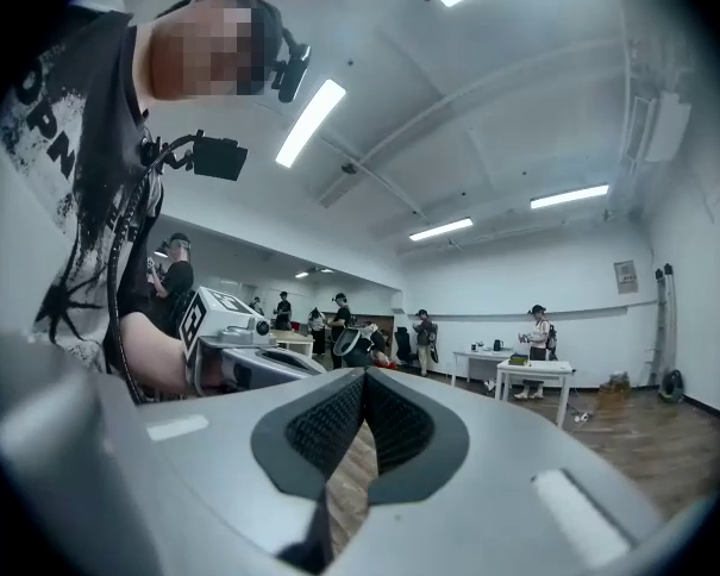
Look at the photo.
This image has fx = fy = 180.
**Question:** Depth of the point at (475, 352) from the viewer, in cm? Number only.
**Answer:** 287

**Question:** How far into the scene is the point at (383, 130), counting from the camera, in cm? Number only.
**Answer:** 197

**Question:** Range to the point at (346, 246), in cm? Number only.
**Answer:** 393

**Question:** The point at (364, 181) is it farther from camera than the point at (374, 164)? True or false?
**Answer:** true

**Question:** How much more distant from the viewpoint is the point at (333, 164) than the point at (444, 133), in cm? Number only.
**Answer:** 92

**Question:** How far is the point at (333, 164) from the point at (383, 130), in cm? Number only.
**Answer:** 106

